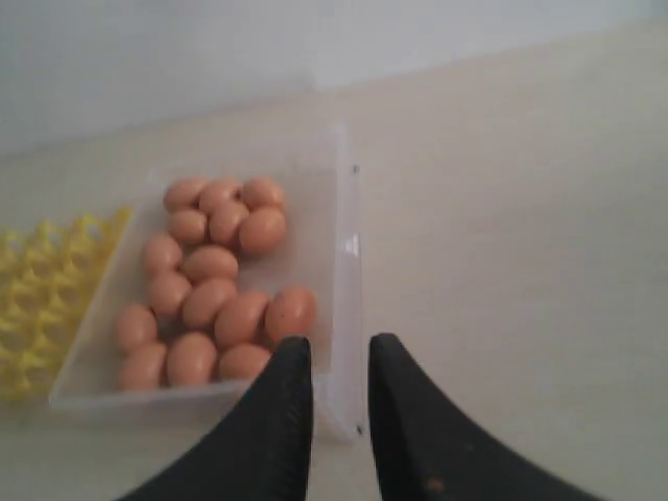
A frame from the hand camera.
Calculate the distance from the surface at <571, 25> to the surface at <622, 440>. Measure in millimeters. Format: JSON Answer: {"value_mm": 572}
The surface at <62, 241> or the surface at <571, 25>, which one's closer? Format: JSON Answer: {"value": "surface at <62, 241>"}
how far between the surface at <338, 328> and the surface at <149, 286>
Measure in millimeters. Format: JSON Answer: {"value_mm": 212}
Of the two, the surface at <622, 440> and the surface at <464, 145>, which one is farther back? Format: JSON Answer: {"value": "surface at <464, 145>"}
What's the distance from my viewpoint to the surface at <133, 334>? Measure in millimeters. Format: JSON Answer: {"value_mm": 466}
what's the gap in depth from the surface at <338, 328> to the surface at <149, 286>
Measure in millimeters. Format: JSON Answer: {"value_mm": 103}
Checking: how far is the surface at <464, 145> from the surface at <133, 334>? Measure in millimeters. Format: JSON Answer: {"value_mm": 416}
